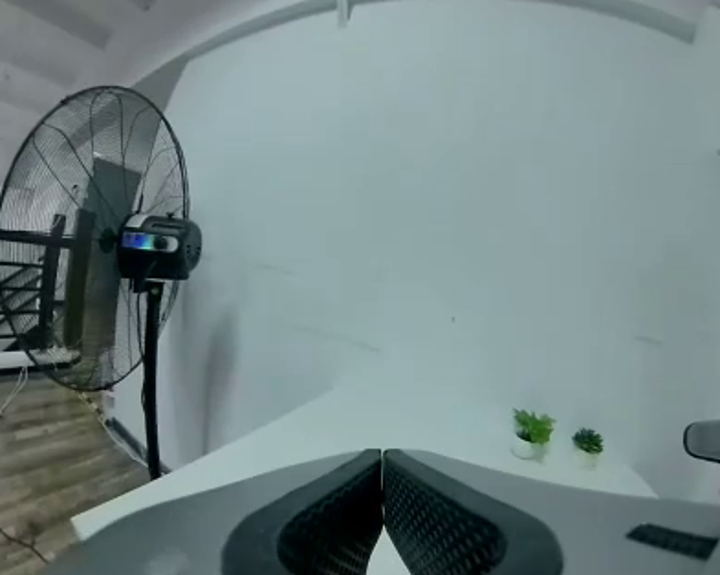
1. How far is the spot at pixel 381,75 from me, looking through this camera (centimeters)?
It's roughly 73.4 cm from the lens.
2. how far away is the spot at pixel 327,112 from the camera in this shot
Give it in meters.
Roughly 0.788 m.
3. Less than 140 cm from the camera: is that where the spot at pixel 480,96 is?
yes
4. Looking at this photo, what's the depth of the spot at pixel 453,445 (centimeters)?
The spot at pixel 453,445 sits about 48.2 cm away.
